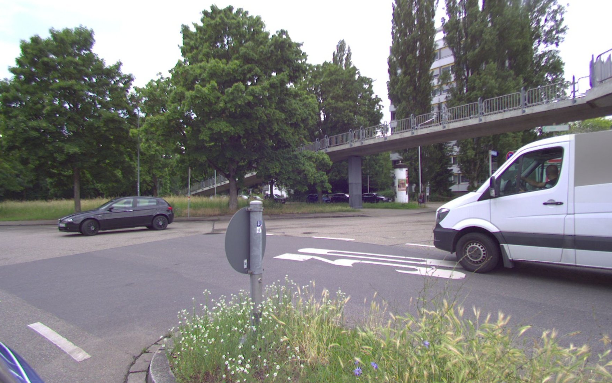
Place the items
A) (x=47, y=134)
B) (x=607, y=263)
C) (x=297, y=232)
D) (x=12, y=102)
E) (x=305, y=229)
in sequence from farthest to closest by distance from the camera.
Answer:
(x=47, y=134) > (x=12, y=102) > (x=305, y=229) > (x=297, y=232) > (x=607, y=263)

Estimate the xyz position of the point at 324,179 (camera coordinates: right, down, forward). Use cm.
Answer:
(133, -88, 2588)

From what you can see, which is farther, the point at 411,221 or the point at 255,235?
the point at 411,221

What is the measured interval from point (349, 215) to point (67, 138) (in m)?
18.8

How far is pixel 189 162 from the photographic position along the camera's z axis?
25416mm

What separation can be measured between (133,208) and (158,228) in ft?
4.04

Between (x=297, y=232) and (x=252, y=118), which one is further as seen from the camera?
(x=252, y=118)

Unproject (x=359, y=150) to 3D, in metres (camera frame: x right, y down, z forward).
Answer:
(4.35, -3.25, 28.70)

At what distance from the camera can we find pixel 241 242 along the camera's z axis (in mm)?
10360

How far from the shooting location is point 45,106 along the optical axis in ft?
65.3

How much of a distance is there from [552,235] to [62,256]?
10371mm

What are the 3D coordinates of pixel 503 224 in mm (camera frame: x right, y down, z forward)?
(3315, 544, 5988)

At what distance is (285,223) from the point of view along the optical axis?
18093 millimetres

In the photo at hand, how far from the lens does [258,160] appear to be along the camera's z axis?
2779 cm

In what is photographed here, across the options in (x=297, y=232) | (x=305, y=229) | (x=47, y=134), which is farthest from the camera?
(x=47, y=134)

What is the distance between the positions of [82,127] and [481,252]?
2340cm

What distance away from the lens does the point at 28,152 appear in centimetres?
2232

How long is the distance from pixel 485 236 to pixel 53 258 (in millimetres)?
9336

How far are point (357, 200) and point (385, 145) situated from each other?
18.5 feet

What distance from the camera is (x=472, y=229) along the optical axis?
663 centimetres

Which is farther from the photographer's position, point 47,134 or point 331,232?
point 47,134

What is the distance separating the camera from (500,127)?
68.6 feet

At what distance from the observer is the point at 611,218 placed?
5.04 m
